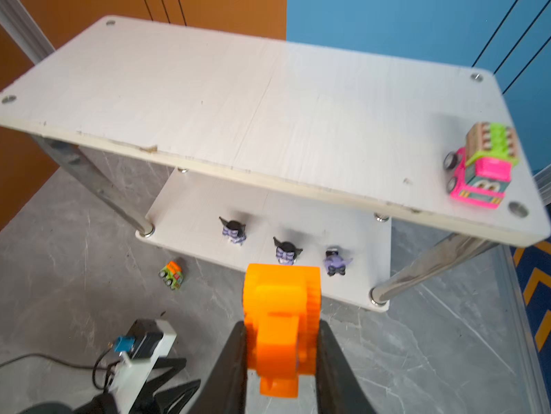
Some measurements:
What's the range from the camera to the pink car located at (479, 168)? 15.1 centimeters
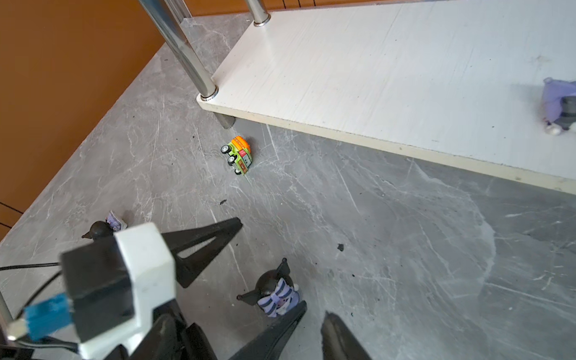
What's the range from the camera to the black-and-lilac figurine located at (272, 296)? 24.9 centimeters
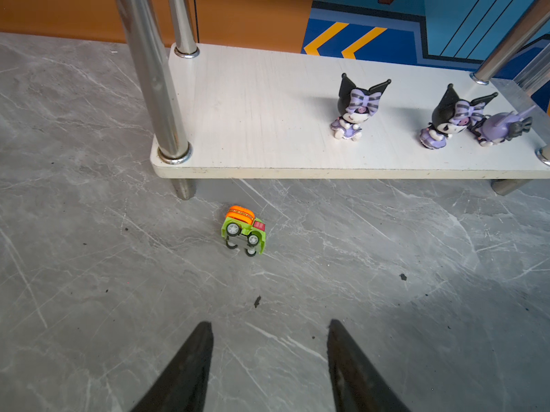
What's the range from the camera to the shelf located at (252, 107)? 26.2 centimeters
